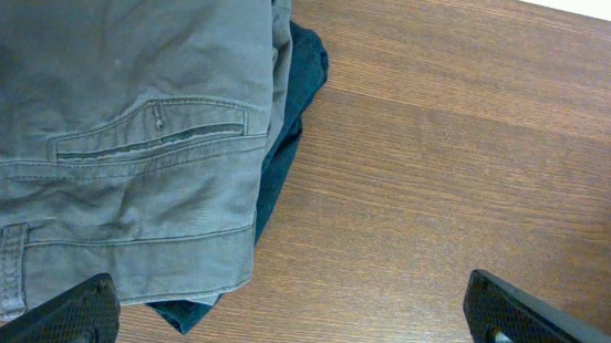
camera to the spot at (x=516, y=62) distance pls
Approximately 15.1 inches
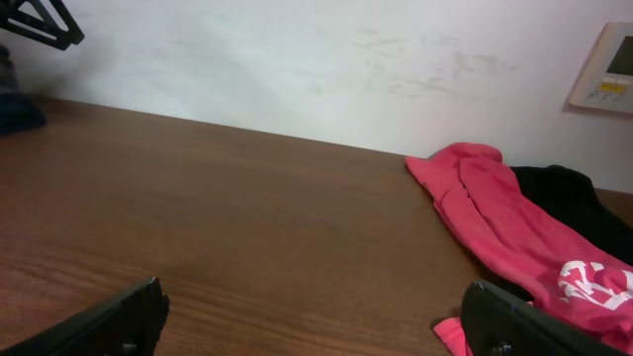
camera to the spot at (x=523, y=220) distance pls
Approximately 16.7 inches
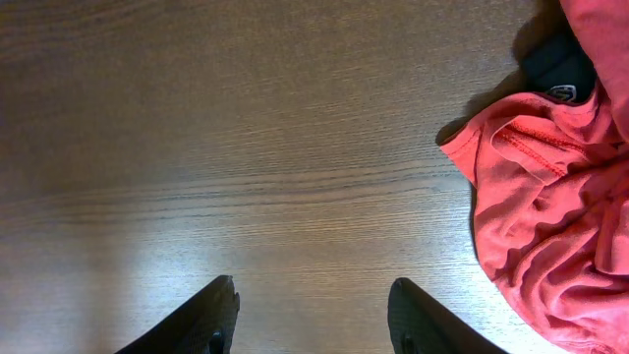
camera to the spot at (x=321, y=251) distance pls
Approximately 11.5 inches
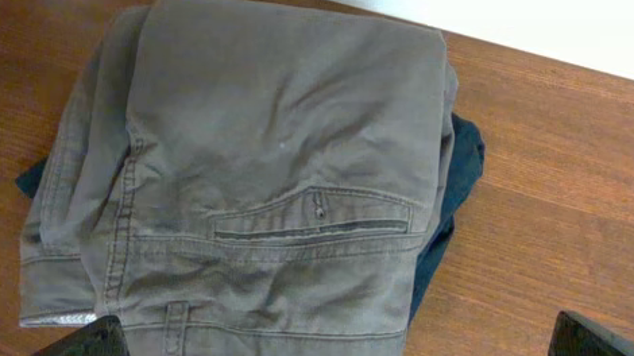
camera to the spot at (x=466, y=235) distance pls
Approximately 13.9 inches
